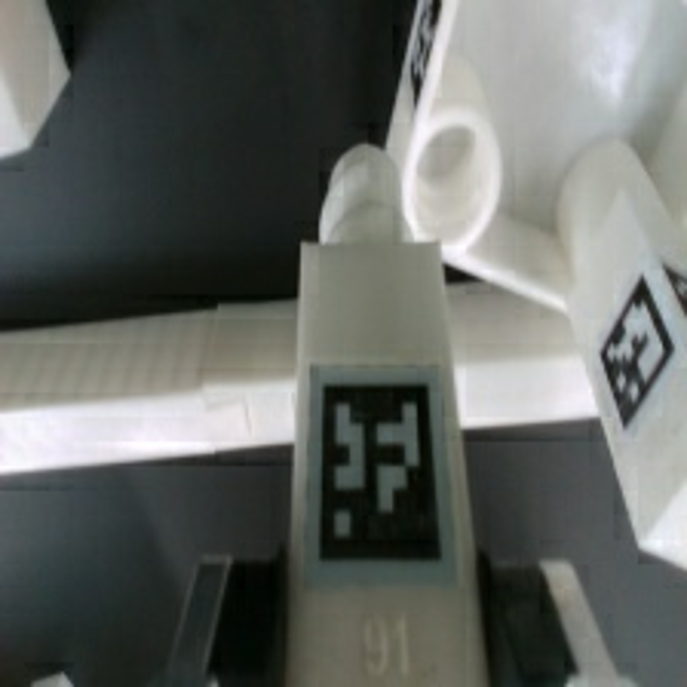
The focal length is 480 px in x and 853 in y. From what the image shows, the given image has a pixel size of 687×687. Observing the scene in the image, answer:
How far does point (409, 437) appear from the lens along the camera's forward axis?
77 millimetres

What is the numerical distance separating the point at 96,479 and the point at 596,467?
26.5 cm

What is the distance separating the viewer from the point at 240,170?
0.627ft

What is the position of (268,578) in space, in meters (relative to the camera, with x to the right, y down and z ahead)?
(-0.012, 0.020, 0.072)

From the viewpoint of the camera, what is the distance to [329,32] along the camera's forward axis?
17.1 centimetres

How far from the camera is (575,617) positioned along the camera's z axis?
0.222 ft

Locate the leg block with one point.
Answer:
[381, 430]

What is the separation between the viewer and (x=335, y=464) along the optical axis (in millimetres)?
75

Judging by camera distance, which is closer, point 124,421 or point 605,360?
point 605,360

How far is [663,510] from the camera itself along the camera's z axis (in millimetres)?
129

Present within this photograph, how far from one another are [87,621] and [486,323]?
26.5 centimetres

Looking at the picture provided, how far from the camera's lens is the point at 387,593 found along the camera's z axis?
67 mm

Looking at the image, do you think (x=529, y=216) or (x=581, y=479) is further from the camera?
(x=581, y=479)

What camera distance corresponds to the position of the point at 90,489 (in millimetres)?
259

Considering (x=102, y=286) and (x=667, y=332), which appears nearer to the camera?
(x=667, y=332)

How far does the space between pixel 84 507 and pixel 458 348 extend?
20.6 centimetres

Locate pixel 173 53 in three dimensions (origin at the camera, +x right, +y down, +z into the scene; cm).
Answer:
(-6.3, -5.7, 17.4)
